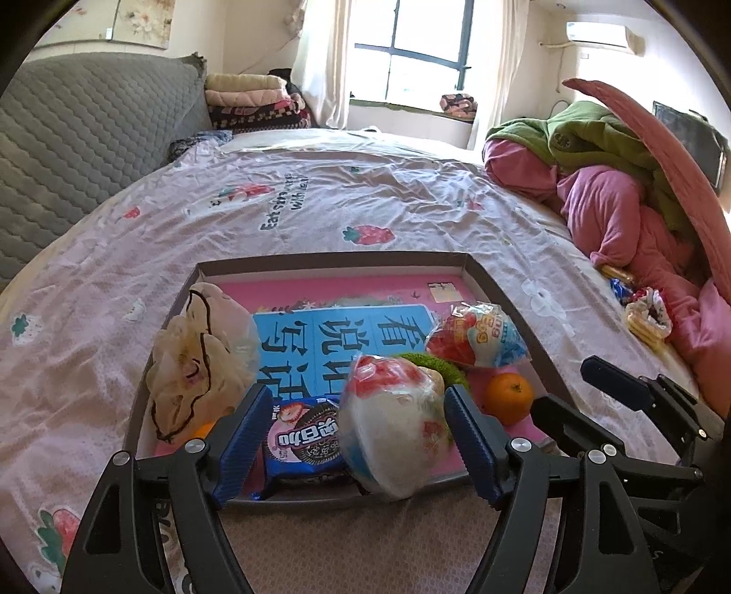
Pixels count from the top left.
> bed visible?
yes
> Find a wrapped snack bag and give the pixel.
(393, 425)
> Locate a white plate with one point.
white plate not found
> Of pixel (308, 352) and the shallow box @ (498, 293), which lies nearer to the camera?
pixel (308, 352)
> Locate a blue cookie pack with one point.
(304, 441)
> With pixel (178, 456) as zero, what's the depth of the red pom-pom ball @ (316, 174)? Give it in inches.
can't see any red pom-pom ball
